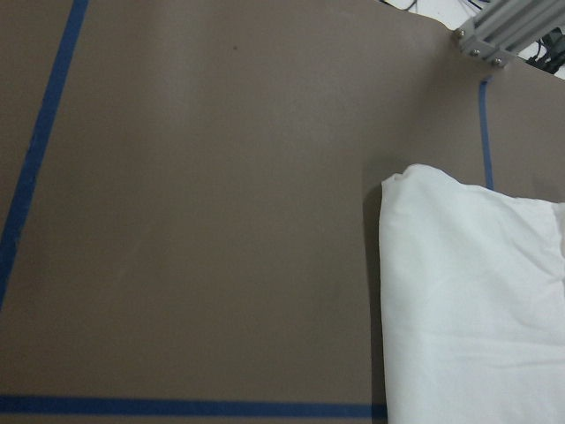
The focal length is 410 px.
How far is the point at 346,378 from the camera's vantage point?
11.72 inches

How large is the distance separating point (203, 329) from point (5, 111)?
0.623 ft

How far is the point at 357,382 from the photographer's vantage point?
30.0cm

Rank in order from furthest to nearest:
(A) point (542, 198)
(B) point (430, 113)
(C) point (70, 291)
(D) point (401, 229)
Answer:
(A) point (542, 198), (B) point (430, 113), (D) point (401, 229), (C) point (70, 291)

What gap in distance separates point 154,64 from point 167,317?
189mm

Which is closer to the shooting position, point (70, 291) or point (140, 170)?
point (70, 291)

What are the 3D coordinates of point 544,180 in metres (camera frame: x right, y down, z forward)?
(0.287, -0.037, 0.450)

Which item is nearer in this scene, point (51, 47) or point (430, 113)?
point (51, 47)

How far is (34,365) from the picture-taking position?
230 millimetres

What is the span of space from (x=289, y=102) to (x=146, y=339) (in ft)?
0.712

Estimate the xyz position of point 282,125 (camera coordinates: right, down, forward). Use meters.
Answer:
(0.000, -0.074, 0.341)

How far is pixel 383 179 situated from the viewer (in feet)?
1.199

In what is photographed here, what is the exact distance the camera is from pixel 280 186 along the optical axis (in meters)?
0.323

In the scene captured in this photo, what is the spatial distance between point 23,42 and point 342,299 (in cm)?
29.1

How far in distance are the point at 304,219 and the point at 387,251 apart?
2.87 inches

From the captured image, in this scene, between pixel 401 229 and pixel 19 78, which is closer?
pixel 19 78

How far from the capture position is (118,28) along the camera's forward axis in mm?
311

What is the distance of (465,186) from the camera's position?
0.397 m

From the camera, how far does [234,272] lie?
0.289 meters

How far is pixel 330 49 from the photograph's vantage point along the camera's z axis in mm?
387

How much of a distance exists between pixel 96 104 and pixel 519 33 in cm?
42.3

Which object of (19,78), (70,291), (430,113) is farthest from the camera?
(430,113)

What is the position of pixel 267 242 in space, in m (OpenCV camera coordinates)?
(-0.011, 0.021, 0.305)
